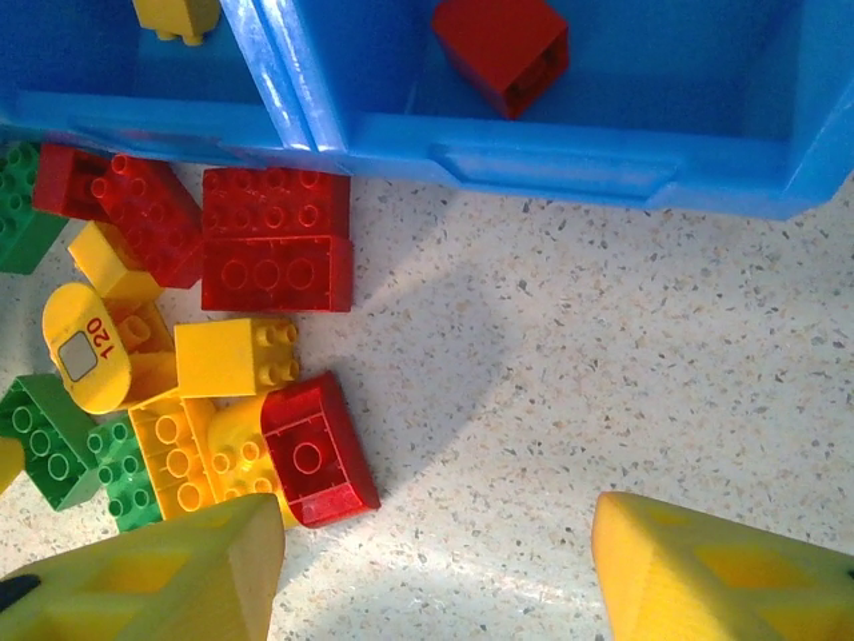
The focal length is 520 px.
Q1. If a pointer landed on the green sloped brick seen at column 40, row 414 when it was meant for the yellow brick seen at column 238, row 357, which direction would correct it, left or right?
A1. right

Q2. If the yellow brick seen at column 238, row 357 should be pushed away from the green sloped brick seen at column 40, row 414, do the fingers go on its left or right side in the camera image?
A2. left

